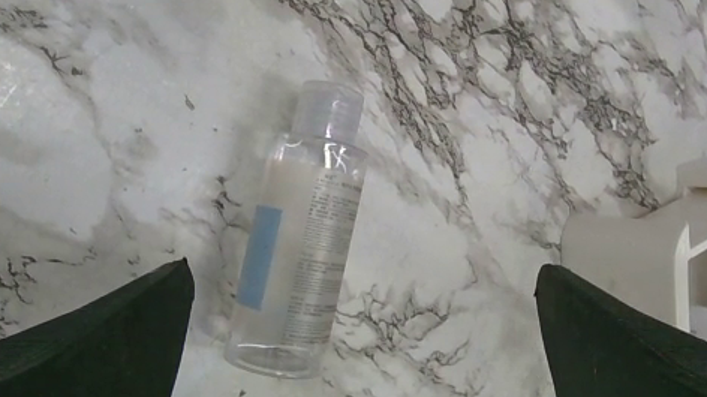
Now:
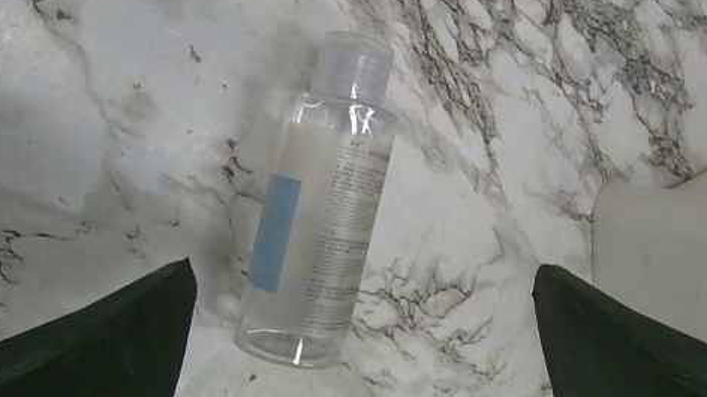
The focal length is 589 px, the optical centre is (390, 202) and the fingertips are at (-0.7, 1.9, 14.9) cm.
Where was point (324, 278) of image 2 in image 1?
[303, 296]
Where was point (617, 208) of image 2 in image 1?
[583, 237]
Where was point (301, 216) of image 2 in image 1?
[282, 241]
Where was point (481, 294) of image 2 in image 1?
[456, 318]
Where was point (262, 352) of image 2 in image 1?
[250, 365]
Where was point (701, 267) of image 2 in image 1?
[659, 289]
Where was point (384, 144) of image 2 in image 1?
[355, 177]
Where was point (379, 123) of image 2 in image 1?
[352, 159]
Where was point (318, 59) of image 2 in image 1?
[297, 104]
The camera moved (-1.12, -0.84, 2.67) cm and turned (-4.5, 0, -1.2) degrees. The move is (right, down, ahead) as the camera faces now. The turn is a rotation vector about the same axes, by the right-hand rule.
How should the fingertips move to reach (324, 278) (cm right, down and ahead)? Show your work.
In image 1: (303, 296)
Lens distortion: small
Corrected for the turn = (303, 296) rotated by (4.5, 0, 1.2) degrees = (302, 247)
Shift in y = 247 − 278 = -31 px
Pixels from centre = 247 − 202 = 45 px
Depth = (focal length × move down − pixels from centre × move ahead) ÷ shift = (589 × (-0.84) − 45 × 2.67) ÷ (-31) = (-494.76 − 120.15) ÷ (-31) = -614.91 ÷ (-31) = 19.8 cm
Right of the camera = (x − centre x) × depth ÷ focal length = (324 − 390) × 19.8 ÷ 589 = -2.2 cm
Down from the camera = (y − centre y) × depth ÷ focal length = (278 − 202) × 19.8 ÷ 589 = 2.6 cm
Offset = (right, down, depth) − fingertips = (-2.2, 2.6, 19.8) − (-0.7, 1.9, 14.9) = (-1.5, 0.7, 4.9) cm
Between the fingers? no
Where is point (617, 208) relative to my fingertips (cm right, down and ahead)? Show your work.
In image 1: (583, 237)
Lens distortion: small
Corrected for the turn = (583, 237) rotated by (4.5, 0, 1.2) degrees = (582, 195)
Shift in x = 582 − 617 = -35 px
Pixels from centre = 582 − 390 = 192 px
Depth = (focal length × move right − pixels from centre × move ahead) ÷ shift = (589 × (-1.12) − 192 × 2.67) ÷ (-35) = (-659.68 − 512.64) ÷ (-35) = -1172.32 ÷ (-35) = 33.5 cm
Right of the camera = (x − centre x) × depth ÷ focal length = (617 − 390) × 33.5 ÷ 589 = 12.9 cm
Down from the camera = (y − centre y) × depth ÷ focal length = (208 − 202) × 33.5 ÷ 589 = 0.3 cm
Offset = (right, down, depth) − fingertips = (12.9, 0.3, 33.5) − (-0.7, 1.9, 14.9) = (13.6, -1.6, 18.6) cm
Between the fingers? no
